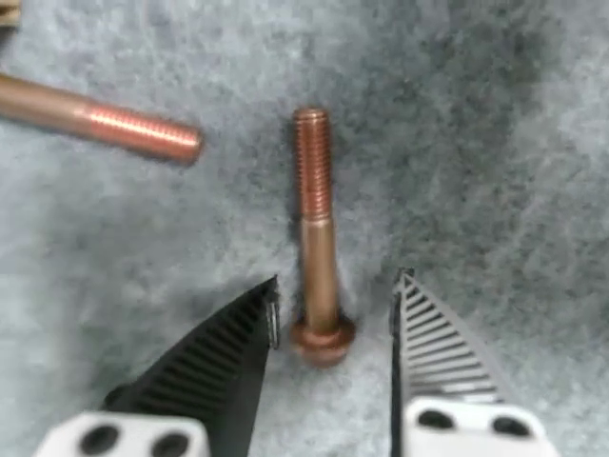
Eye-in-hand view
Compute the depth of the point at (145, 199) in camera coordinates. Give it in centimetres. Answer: 12.8
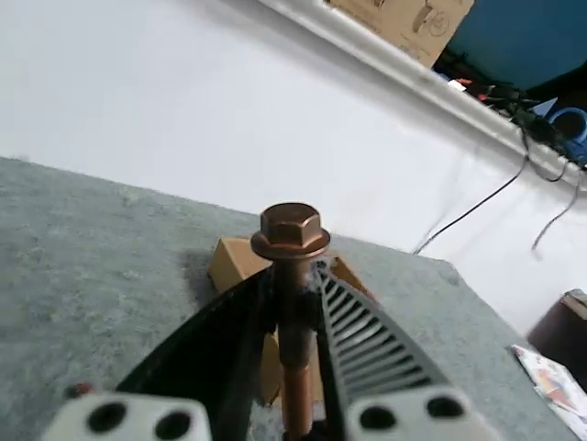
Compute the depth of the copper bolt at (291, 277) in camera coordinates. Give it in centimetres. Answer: 11.1
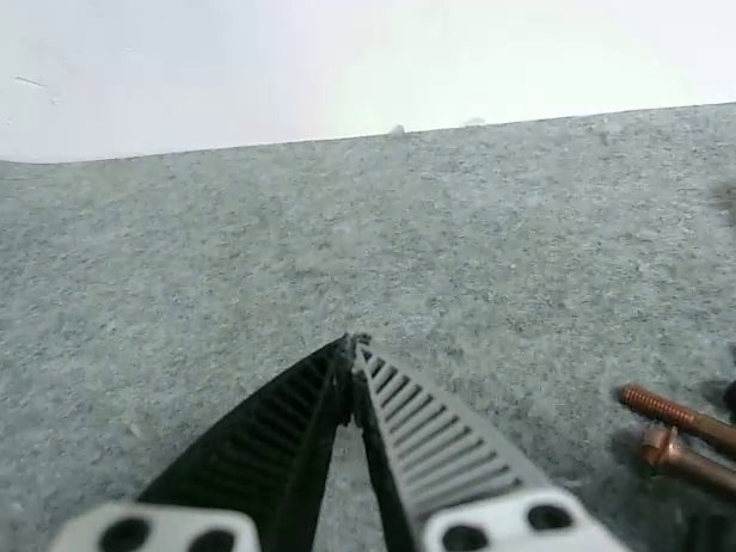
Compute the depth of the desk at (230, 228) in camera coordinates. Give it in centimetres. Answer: 35.0
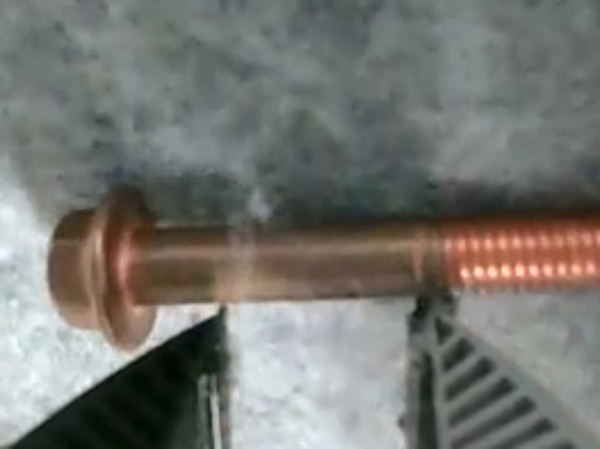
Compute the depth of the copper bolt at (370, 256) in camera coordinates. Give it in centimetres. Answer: 12.2
